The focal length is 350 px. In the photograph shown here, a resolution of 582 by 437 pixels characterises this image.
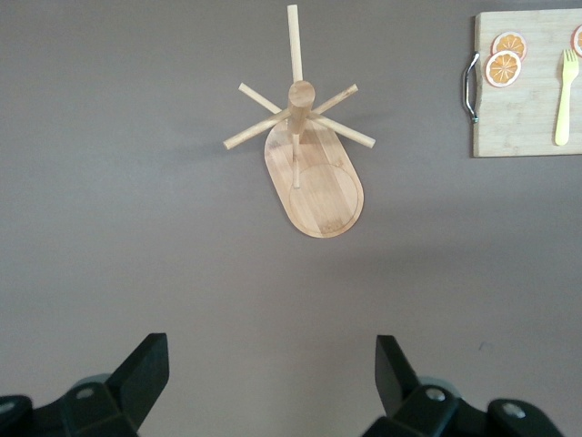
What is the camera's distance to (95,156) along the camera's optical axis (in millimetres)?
601

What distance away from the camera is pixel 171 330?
63.7cm

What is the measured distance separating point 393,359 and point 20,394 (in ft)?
2.578

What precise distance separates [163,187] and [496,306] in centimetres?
64.3

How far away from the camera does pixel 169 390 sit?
0.650m

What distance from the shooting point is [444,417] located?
3.81 inches

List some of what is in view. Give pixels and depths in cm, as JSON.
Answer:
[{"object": "rack", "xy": [306, 154], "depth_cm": 60.2}]

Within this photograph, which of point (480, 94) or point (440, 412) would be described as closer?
point (440, 412)

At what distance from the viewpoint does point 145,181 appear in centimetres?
60.8

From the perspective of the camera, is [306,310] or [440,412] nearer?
[440,412]

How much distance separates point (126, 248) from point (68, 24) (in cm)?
38.5

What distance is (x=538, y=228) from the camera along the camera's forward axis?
0.639m

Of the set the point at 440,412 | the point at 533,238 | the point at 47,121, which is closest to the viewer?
the point at 440,412

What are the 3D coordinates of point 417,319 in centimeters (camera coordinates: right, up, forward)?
(22.9, -17.8, 64.9)

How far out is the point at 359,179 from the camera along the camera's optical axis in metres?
0.620

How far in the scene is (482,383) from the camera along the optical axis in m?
0.666

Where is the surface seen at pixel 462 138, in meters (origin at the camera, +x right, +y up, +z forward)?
(0.297, 0.147, 0.618)

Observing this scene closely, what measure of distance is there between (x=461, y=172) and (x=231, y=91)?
0.426 metres
